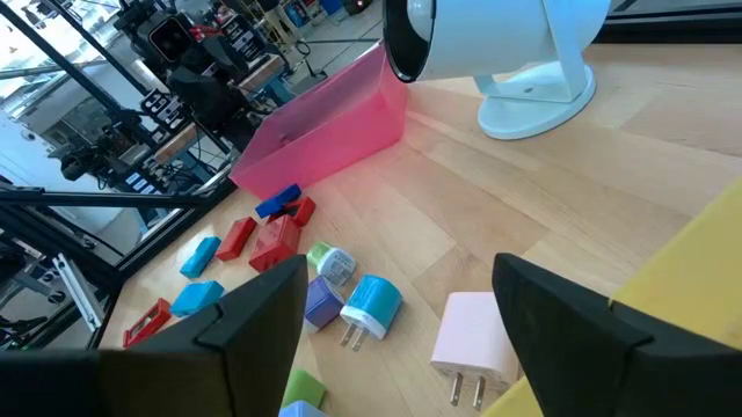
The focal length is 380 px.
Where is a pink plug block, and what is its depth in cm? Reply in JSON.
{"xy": [475, 336], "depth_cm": 19.4}
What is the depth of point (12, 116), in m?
2.879
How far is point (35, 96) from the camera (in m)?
3.013
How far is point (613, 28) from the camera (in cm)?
34.7
